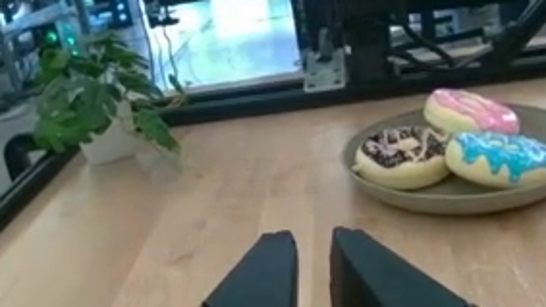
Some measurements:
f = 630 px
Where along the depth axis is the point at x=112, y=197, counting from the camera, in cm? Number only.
59.1
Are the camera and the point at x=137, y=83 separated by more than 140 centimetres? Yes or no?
No.
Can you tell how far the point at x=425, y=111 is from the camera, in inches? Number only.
21.9
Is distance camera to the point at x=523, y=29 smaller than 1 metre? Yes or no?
Yes.
